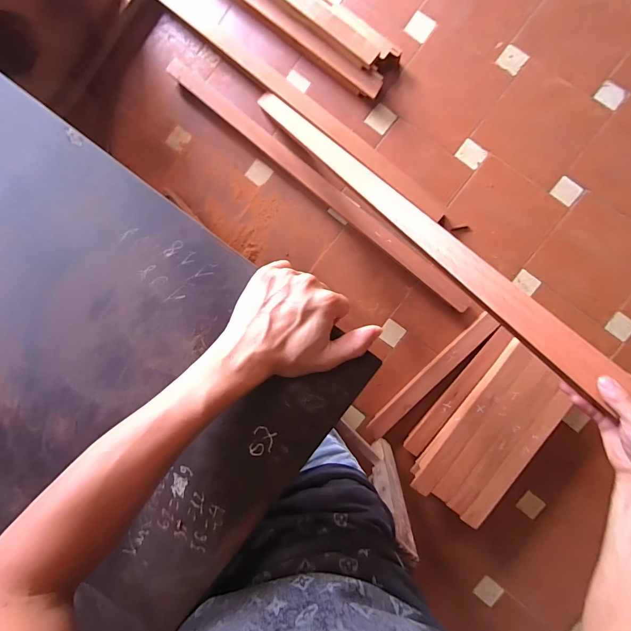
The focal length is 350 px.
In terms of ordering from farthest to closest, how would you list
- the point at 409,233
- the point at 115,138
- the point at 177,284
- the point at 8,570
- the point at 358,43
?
the point at 115,138 → the point at 358,43 → the point at 409,233 → the point at 177,284 → the point at 8,570

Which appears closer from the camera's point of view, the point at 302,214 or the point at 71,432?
the point at 71,432

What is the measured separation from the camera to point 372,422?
1.138 m

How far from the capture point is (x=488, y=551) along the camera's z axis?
1147 mm

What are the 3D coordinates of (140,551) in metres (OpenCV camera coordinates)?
(-0.182, 0.246, 0.369)

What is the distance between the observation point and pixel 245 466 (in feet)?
1.171

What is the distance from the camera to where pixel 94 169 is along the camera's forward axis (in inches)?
14.59

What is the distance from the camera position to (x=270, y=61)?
3.837ft

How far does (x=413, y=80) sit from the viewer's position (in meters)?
1.112

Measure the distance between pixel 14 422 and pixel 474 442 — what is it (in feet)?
3.463

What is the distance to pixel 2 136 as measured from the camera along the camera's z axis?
1.246 ft

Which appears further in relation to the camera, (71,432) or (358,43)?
(358,43)

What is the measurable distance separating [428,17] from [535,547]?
167.9cm

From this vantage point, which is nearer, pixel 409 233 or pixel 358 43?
pixel 409 233

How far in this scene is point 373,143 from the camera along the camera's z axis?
3.812ft

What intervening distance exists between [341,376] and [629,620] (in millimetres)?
404

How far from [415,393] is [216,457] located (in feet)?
2.900

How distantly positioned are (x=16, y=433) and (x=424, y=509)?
1224mm

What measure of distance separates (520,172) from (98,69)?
1436 millimetres

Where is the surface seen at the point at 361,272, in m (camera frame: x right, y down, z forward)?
(0.150, -0.140, 1.160)

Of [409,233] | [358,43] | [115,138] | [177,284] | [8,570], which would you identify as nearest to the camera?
[8,570]

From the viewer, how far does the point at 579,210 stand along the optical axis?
107.7 centimetres

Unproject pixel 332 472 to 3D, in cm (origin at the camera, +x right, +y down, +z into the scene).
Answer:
(2.4, 21.9, 49.5)
